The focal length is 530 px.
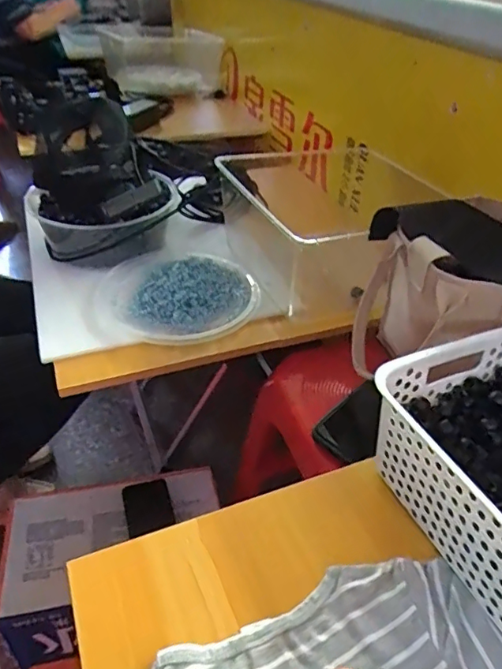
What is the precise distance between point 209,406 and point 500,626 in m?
0.906

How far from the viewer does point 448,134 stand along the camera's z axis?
198.8 cm

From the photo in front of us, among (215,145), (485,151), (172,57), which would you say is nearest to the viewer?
(215,145)

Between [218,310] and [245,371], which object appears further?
[245,371]

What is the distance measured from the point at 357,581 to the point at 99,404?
95.2 cm

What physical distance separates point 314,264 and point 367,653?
0.622 m

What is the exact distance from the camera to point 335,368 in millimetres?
766

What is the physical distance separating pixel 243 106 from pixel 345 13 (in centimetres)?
39.1

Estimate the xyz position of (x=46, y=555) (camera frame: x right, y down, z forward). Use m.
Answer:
(-0.308, 0.333, 0.796)

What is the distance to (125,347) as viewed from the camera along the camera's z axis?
2.317 ft

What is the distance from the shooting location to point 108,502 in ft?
2.874

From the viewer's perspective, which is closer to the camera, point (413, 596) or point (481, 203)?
point (413, 596)

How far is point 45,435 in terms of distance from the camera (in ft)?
2.936

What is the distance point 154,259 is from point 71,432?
0.577m

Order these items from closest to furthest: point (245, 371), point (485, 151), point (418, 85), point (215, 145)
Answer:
point (215, 145) < point (245, 371) < point (418, 85) < point (485, 151)

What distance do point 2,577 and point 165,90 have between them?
1277mm

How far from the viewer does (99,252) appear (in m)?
0.820

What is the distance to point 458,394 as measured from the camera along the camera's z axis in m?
0.511

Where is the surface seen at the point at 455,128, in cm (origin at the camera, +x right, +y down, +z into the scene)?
(77.2, -77.8, 198.9)

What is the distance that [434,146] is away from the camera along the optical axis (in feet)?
6.581

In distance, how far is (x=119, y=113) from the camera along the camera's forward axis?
2.993 feet

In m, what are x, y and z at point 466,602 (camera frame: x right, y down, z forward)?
(0.167, 0.208, 0.409)

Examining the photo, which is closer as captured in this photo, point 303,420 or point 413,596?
point 413,596
